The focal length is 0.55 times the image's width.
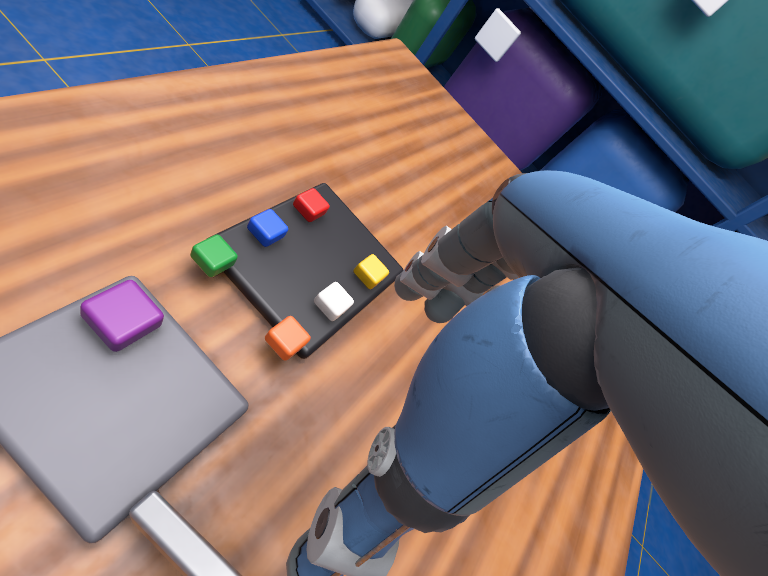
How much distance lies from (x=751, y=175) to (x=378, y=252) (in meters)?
2.475

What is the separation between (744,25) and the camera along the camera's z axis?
1.566m

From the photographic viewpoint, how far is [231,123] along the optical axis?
62.7cm

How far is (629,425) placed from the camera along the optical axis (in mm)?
88

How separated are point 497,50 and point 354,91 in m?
1.402

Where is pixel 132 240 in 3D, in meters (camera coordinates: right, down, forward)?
(-0.271, -0.051, 0.470)

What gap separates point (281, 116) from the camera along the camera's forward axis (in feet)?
2.264

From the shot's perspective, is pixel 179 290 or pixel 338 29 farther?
pixel 338 29

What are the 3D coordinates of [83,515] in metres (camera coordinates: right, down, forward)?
(-0.226, 0.171, 0.328)

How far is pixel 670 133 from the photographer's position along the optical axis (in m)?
1.850

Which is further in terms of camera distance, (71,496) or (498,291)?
(71,496)

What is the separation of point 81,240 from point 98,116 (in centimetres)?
17.9

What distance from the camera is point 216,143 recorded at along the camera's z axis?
595 millimetres

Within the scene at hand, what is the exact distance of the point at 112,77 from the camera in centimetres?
152.5

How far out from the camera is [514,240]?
6.17 inches

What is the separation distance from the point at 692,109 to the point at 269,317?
6.638 feet

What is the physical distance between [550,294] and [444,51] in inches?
107.27

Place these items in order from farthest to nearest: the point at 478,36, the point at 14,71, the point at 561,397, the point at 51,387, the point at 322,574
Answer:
the point at 478,36, the point at 14,71, the point at 51,387, the point at 322,574, the point at 561,397

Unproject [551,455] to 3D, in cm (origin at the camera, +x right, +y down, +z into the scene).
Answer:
(4.7, 4.7, 12.3)

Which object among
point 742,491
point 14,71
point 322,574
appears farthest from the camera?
point 14,71

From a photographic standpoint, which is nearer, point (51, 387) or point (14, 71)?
point (51, 387)

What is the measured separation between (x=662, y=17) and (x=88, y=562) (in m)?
2.244

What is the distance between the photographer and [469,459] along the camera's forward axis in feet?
0.407
